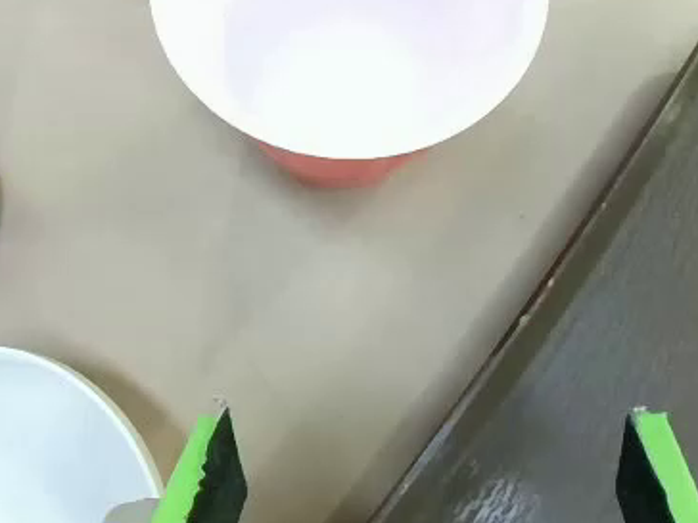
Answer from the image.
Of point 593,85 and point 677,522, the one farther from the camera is point 593,85.
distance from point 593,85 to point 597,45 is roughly 0.8 inches
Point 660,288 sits 10.0 inches from the camera.
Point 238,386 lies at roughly 9.8 inches from the camera.
